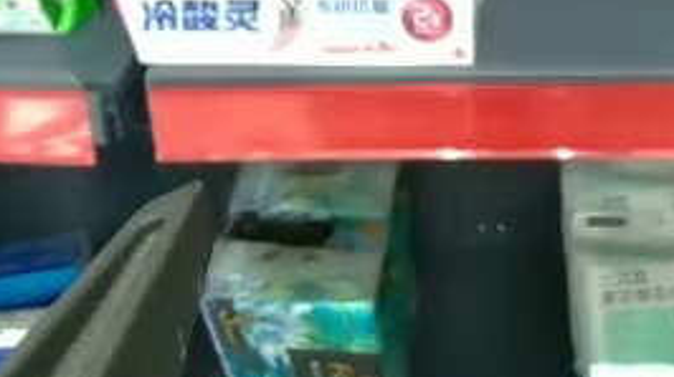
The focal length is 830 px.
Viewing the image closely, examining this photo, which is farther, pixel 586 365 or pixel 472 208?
pixel 472 208

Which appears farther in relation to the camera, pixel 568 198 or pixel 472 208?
pixel 472 208

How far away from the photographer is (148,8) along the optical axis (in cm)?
47.4

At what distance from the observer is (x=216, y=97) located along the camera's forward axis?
0.47 metres

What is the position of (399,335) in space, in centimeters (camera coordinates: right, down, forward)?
(5.4, 13.0, 72.0)

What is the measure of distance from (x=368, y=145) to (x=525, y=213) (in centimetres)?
43.1

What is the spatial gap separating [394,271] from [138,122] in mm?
268

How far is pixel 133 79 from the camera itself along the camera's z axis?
0.49 m

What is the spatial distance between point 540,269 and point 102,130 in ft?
1.72

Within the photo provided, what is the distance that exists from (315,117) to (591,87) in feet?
0.49

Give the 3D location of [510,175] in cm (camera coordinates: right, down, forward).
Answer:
(17.6, -1.2, 83.0)

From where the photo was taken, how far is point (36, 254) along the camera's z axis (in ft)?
2.51

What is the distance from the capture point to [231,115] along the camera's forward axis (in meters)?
0.47

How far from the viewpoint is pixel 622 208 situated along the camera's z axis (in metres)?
0.74

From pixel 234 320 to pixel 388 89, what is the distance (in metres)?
0.27

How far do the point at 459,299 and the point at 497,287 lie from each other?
0.04 m

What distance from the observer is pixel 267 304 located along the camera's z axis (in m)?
0.63

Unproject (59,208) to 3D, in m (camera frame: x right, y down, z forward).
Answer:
(-0.275, 0.024, 0.894)

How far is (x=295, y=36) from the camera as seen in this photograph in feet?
1.53

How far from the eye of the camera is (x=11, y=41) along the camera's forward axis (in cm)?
51.7
